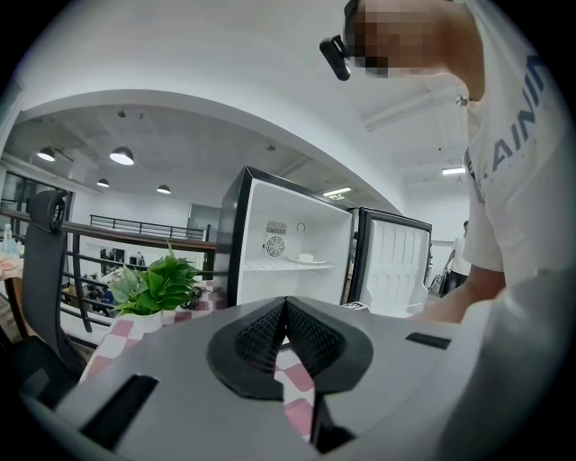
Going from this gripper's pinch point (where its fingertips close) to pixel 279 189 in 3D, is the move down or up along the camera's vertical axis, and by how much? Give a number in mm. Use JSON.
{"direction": "up", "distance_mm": 149}

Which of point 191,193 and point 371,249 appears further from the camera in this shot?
point 191,193

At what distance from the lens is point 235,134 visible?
7.275 ft

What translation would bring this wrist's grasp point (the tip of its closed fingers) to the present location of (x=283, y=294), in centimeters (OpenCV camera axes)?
(-1.4, 23.2, 46.3)

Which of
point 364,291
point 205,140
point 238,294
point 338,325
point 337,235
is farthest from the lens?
point 205,140

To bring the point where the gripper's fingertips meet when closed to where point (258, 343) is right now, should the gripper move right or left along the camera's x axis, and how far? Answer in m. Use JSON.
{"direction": "left", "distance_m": 0.025}

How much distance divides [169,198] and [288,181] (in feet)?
19.49

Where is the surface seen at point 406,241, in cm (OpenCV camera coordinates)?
(48.8, 4.3, 44.1)

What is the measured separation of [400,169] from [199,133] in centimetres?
500.6

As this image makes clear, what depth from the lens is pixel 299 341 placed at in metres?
0.09

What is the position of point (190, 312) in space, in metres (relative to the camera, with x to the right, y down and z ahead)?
(-0.375, 0.324, 0.425)

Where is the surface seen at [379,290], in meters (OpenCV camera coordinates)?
(0.353, 0.223, 0.428)

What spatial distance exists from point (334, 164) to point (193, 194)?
488.5 centimetres

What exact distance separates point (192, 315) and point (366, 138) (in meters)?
3.35

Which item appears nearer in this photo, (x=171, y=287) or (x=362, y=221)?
(x=171, y=287)

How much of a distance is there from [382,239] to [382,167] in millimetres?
3083

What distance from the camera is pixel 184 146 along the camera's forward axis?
236.9 centimetres

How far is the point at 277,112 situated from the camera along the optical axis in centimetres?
112.6

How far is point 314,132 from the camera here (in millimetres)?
1388

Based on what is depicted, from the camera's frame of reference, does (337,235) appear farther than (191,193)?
No

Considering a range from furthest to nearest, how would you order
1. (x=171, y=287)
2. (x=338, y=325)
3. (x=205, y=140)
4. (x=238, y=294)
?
(x=205, y=140)
(x=171, y=287)
(x=238, y=294)
(x=338, y=325)

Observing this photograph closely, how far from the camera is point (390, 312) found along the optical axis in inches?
16.75

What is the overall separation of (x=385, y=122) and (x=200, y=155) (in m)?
4.08

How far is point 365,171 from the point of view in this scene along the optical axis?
2.03m

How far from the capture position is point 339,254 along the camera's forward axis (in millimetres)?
484

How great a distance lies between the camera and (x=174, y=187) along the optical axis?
3.98 meters

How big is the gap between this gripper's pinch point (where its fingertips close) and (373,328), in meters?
0.07
